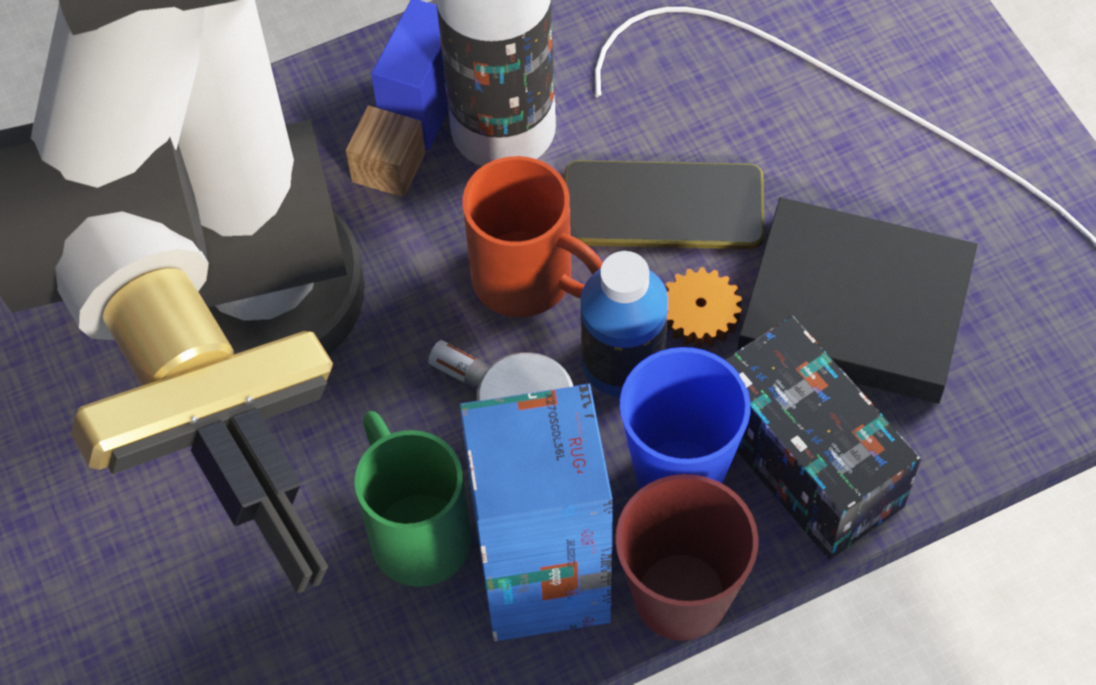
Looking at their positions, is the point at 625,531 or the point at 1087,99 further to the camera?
the point at 1087,99

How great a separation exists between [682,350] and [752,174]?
0.225m

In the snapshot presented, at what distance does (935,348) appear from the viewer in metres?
1.287

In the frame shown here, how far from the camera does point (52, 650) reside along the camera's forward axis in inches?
48.36

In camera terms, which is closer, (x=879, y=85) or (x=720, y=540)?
(x=720, y=540)

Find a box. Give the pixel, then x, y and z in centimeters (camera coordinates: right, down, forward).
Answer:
(413, 70), at (-9.3, -18.8, 134.3)

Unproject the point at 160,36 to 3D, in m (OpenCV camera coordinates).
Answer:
(-0.205, -0.162, 1.031)

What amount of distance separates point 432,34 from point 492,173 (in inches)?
5.10

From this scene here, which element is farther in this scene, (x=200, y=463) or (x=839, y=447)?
(x=839, y=447)

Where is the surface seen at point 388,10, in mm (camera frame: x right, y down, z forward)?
(-218, -454, 2660)

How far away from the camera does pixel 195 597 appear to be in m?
1.243

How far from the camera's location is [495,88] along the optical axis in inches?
51.52

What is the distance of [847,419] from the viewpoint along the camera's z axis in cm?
120.9

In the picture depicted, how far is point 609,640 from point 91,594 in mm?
333

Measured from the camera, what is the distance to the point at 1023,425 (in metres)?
1.288

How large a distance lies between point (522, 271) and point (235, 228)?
0.640 ft

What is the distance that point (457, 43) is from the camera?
127.9 centimetres

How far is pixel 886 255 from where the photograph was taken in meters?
1.323
